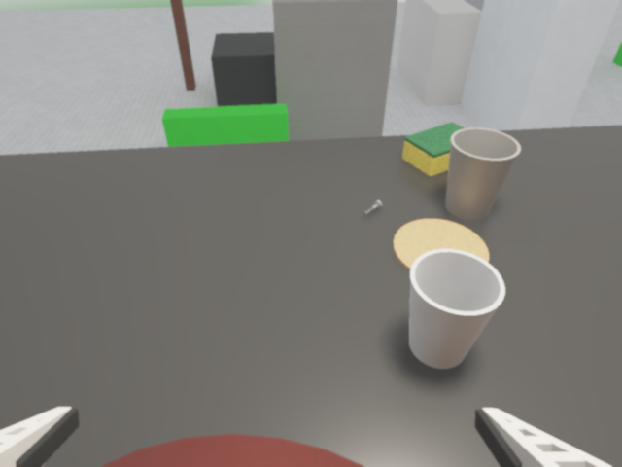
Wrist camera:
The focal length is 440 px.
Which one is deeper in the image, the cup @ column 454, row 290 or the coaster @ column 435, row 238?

coaster

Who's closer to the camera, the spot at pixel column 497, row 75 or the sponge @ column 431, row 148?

sponge @ column 431, row 148

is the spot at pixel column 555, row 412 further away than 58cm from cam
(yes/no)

No

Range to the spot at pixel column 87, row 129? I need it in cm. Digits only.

228.2

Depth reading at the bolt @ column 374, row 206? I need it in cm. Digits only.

51.9

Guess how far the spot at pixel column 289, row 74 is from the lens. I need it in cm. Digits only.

184.5

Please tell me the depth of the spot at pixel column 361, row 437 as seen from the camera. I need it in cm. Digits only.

31.5

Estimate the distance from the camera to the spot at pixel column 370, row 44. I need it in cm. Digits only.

180.3

